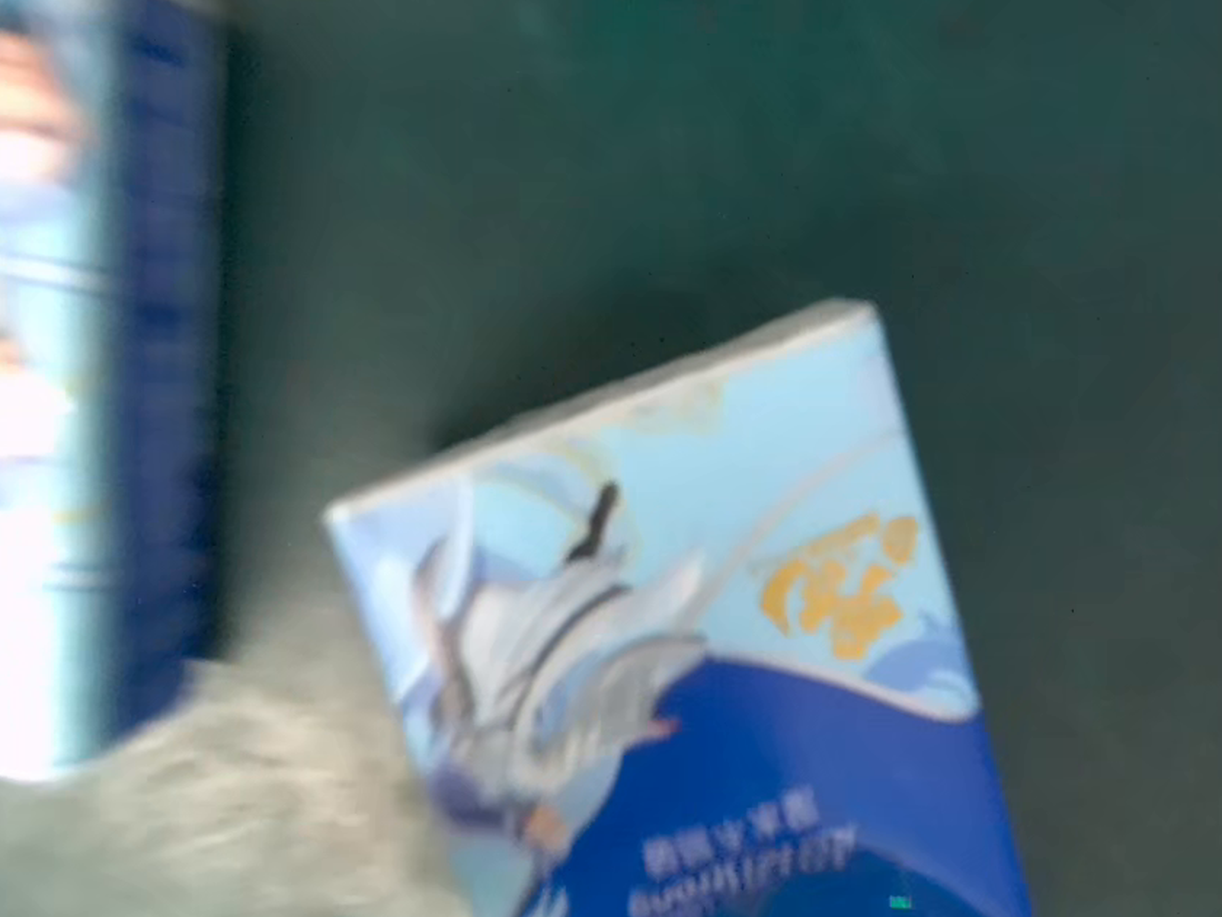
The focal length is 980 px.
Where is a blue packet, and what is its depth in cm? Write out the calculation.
Pixel: (651, 587)
Edge pixels: (458, 877), (976, 687)
Size in pixels = √((976 − 458)² + (877 − 687)²) = 552 px
Real size ≈ 4.7 cm
Depth = focal length × real size ÷ size in pixels = 980 × 4.7 ÷ 552 = 8.3 cm
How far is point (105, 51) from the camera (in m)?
0.09
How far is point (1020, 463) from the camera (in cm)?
11.0
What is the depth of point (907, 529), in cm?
8.3
